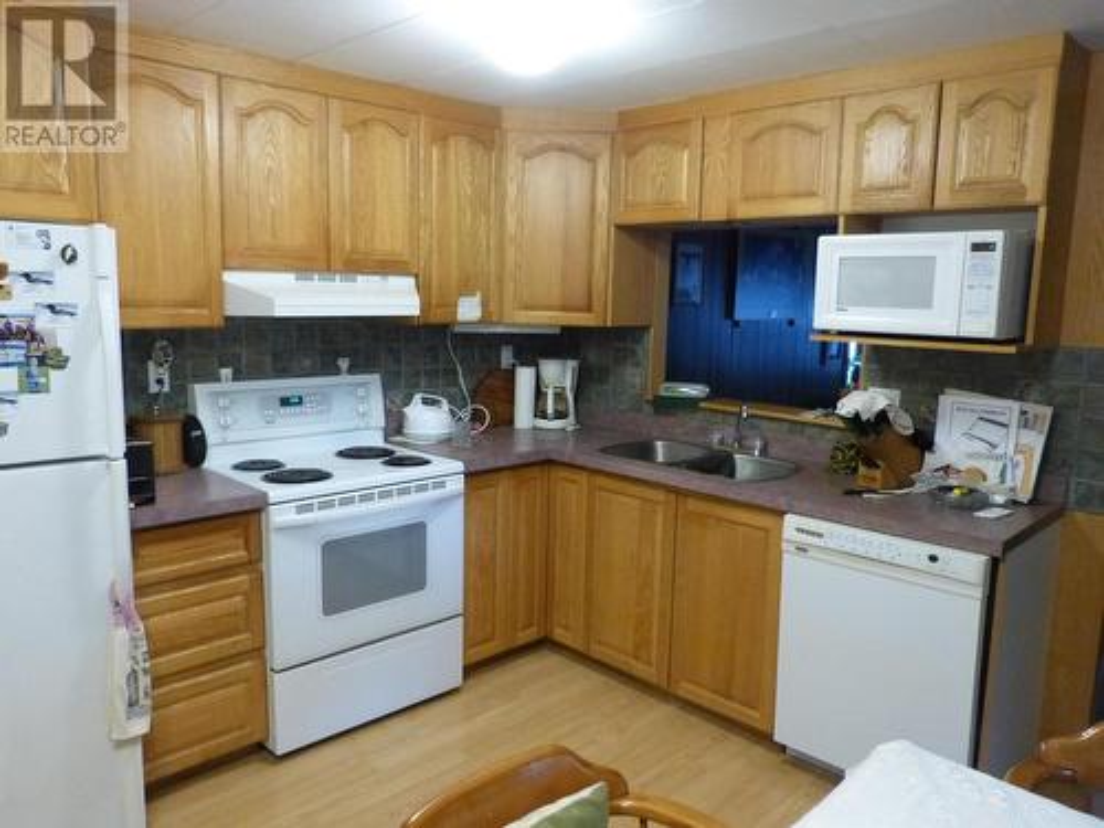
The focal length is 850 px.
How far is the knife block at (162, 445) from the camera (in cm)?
272.5
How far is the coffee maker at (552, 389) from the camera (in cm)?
372.1
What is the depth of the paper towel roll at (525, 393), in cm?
367.4
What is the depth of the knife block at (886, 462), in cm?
275.8
